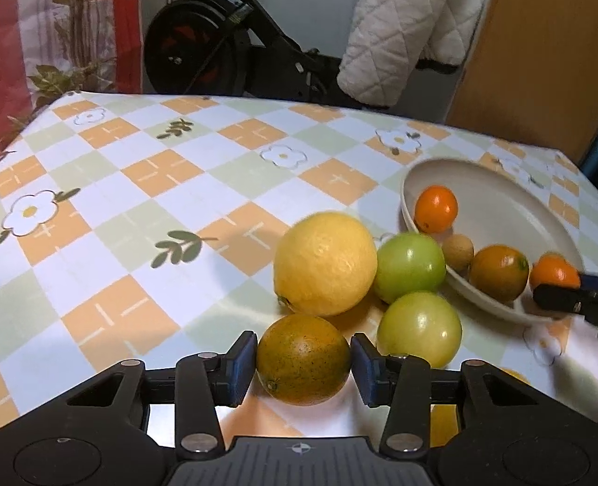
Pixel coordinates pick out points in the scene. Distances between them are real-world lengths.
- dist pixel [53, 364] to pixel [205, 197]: 17.0 cm
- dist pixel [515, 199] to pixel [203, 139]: 33.3 cm
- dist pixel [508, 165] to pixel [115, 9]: 97.3 cm
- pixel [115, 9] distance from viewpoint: 68.0 cm
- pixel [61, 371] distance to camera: 15.3 cm
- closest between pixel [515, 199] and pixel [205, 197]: pixel [205, 197]
